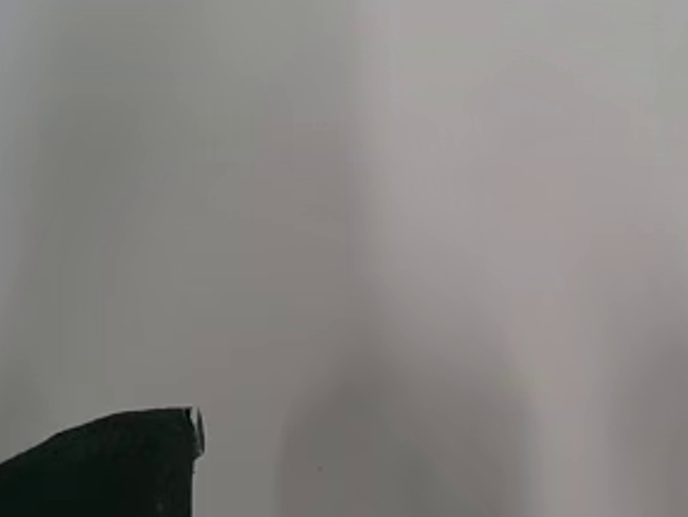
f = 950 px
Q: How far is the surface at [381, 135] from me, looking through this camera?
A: about 16.7 centimetres
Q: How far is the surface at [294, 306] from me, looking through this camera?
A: about 14.7 centimetres
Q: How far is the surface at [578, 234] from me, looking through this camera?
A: about 15.5 centimetres
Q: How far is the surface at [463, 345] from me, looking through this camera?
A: about 14.3 centimetres
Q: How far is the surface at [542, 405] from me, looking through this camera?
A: about 13.7 centimetres
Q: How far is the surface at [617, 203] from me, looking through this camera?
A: about 15.9 centimetres
